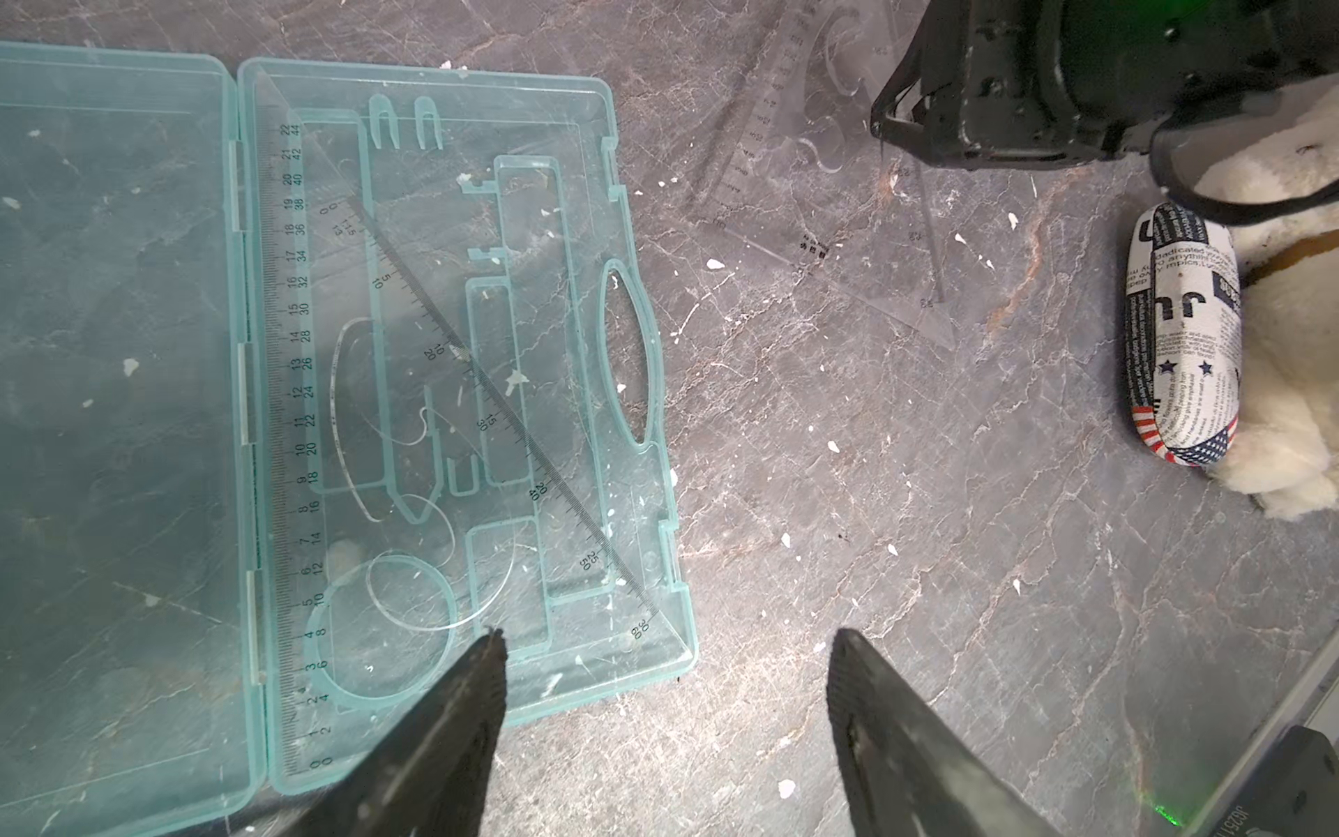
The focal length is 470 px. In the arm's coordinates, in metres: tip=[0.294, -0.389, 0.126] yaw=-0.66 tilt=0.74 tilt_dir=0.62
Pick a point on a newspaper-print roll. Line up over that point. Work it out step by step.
Newspaper-print roll: at (1183, 289)
Going straight down, the gripper lands at: (602, 591)
Offset right in the image: about 0.326 m
Offset up in the image: about 0.149 m
Image right, in the arm's axes = (cos(yaw), sin(yaw)) = (cos(-0.66), sin(-0.66)) = (0.790, -0.613)
Image up, in the arm's axes = (-sin(yaw), cos(yaw)) = (0.613, 0.790)
Move = offset right * image right + offset up * image up = 0.326 * (0.790, -0.613) + 0.149 * (0.613, 0.790) = (0.349, -0.082) m
New position = tip + move = (0.294, -0.389) + (0.349, -0.082) = (0.643, -0.471) m
Length of the move = sqrt(0.349^2 + (-0.082)^2) = 0.359 m
Lined up already (within 0.02 m)? 0.359 >= 0.02, so no
